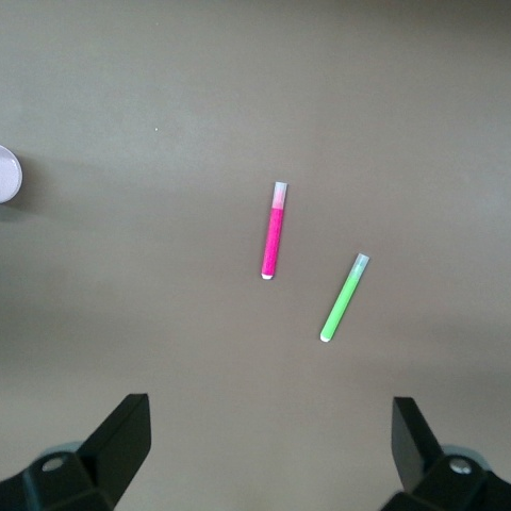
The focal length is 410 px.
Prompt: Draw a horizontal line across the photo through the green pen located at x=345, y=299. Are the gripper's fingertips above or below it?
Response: below

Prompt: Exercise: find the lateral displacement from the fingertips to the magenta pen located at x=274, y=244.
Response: left: 0.024 m

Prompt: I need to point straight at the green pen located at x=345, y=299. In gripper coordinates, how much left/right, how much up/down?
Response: right: 0.073 m and down: 0.044 m

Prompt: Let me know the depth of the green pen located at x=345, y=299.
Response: 0.564 m

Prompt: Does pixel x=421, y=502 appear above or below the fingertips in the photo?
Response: below

